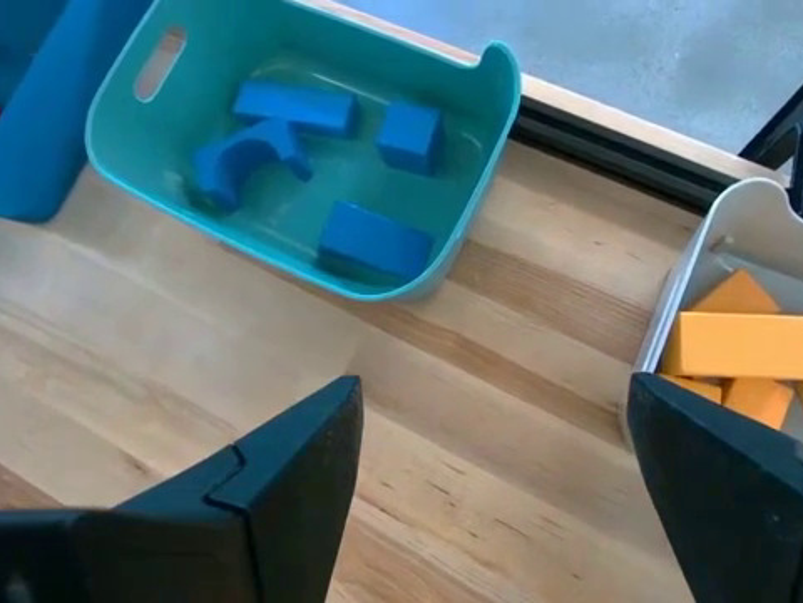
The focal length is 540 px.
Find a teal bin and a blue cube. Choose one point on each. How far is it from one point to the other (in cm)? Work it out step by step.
Teal bin: pixel (278, 41), depth ~ 35.0 cm
Blue cube: pixel (412, 128), depth ~ 31.2 cm
Gap in the image plane ~ 11.3 cm
Depth gap = 35.0 - 31.2 = 3.8 cm
Straight-line distance = sqrt(gap in the image plane**2 + depth gap**2) = sqrt(11.3**2 + 3.8**2) = 11.9 cm
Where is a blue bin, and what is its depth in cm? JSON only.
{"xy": [51, 41], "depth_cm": 30.9}
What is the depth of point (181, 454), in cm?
32.4
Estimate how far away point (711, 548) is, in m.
0.078
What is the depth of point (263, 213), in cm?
34.2
